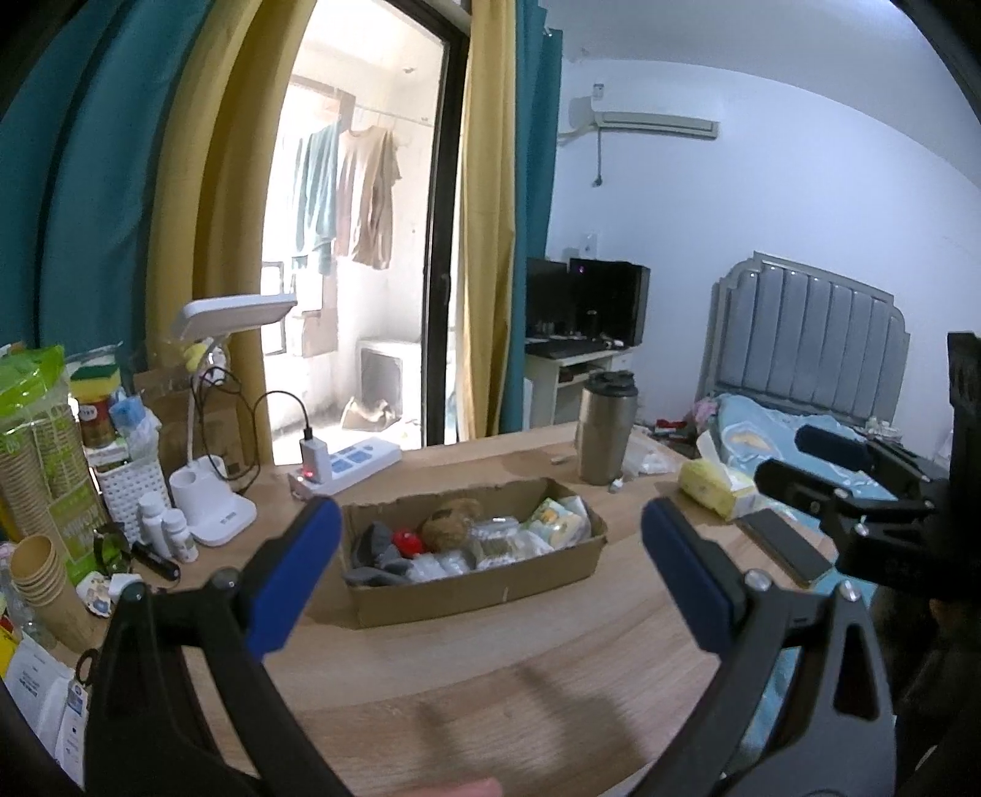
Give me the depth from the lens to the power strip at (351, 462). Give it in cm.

It's about 54.9 centimetres away.

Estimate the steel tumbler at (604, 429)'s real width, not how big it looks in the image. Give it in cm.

Maybe 8.3 centimetres.

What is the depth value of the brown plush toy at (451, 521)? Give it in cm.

The depth is 37.1 centimetres.

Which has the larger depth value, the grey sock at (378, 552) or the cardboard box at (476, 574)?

The grey sock is further.

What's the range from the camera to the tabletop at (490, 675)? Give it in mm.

Looks like 258 millimetres.

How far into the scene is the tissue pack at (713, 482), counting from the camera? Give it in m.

I'd estimate 0.468 metres.

